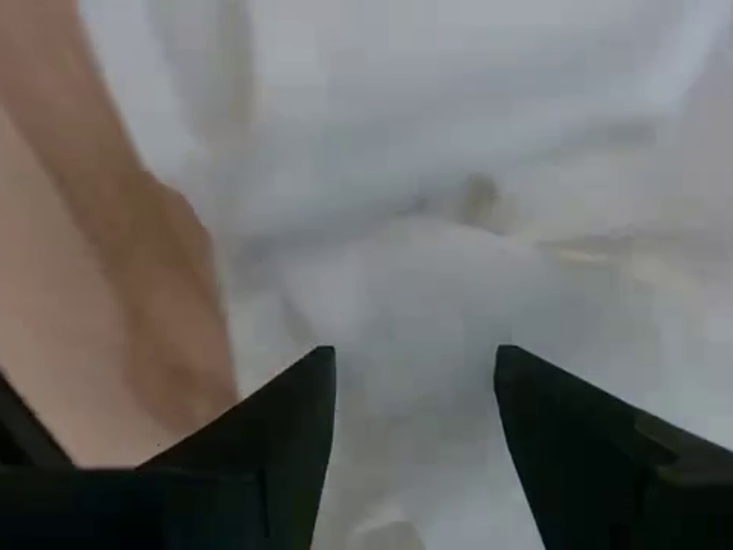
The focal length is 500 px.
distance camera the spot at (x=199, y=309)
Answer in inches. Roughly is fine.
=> Approx. 5in
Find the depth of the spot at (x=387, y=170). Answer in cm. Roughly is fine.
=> Approx. 12cm
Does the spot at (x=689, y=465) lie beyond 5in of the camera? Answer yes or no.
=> No
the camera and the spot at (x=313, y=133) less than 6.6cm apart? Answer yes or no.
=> No
